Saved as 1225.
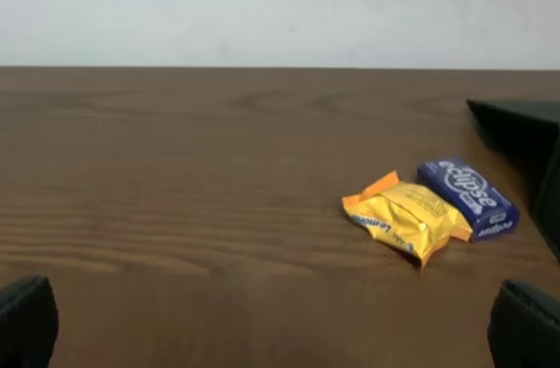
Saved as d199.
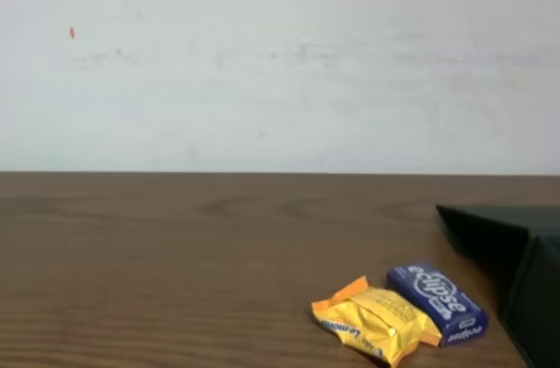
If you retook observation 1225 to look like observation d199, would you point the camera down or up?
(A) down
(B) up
(B)

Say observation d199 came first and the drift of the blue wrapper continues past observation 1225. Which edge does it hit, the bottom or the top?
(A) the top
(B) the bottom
(A)

